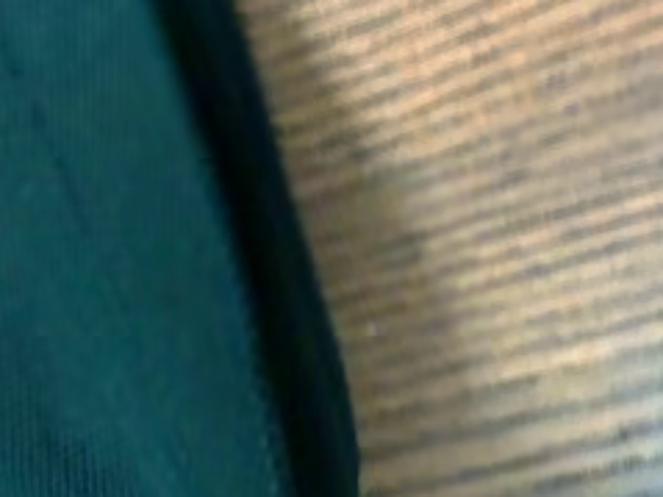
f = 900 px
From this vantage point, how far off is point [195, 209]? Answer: 91 millimeters
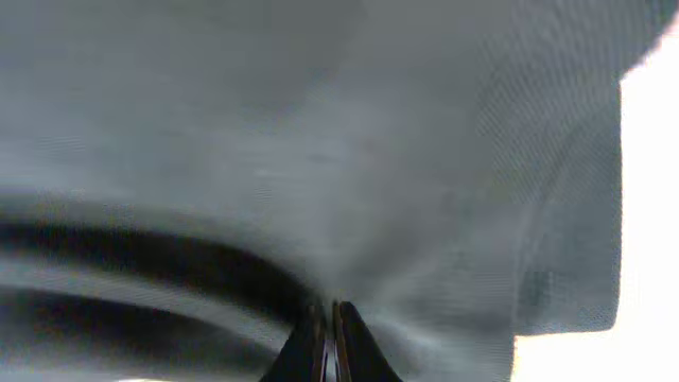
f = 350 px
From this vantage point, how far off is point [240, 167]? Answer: 88 millimeters
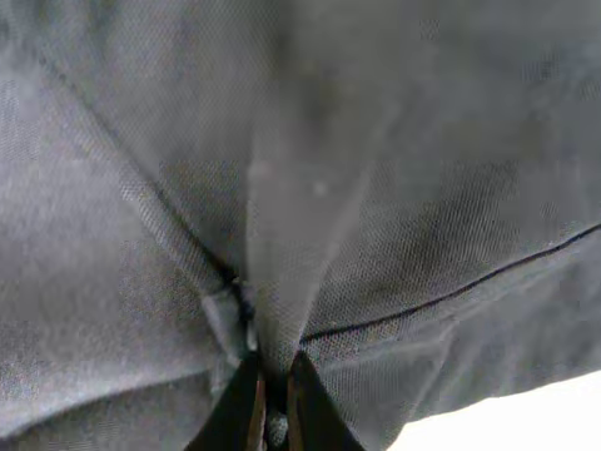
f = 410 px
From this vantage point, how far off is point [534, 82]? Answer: 118 millimeters
